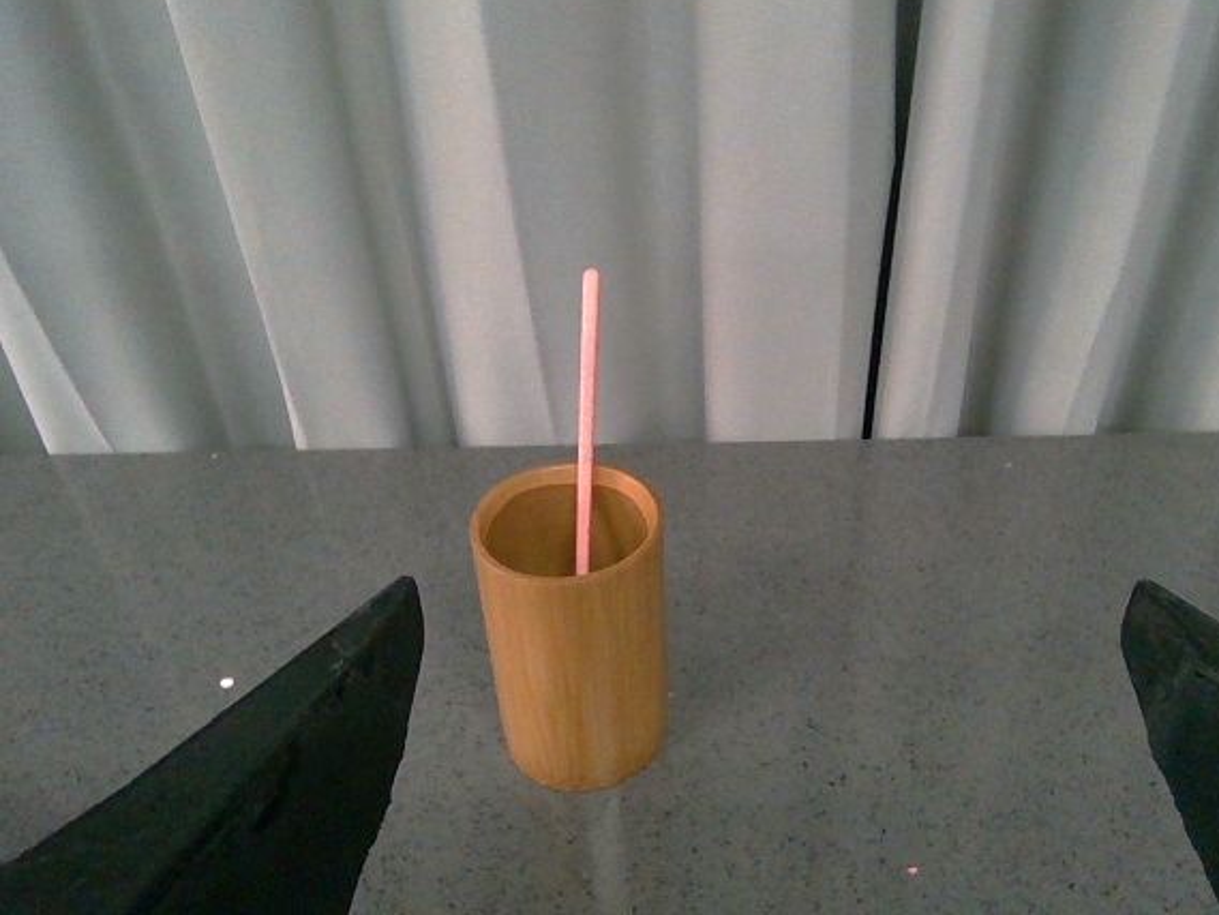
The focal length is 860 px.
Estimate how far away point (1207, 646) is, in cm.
8.5
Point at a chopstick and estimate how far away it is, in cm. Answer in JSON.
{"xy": [588, 425], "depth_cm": 39.4}
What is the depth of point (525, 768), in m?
0.400
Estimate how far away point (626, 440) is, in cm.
68.5
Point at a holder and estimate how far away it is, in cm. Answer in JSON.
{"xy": [575, 669], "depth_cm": 35.2}
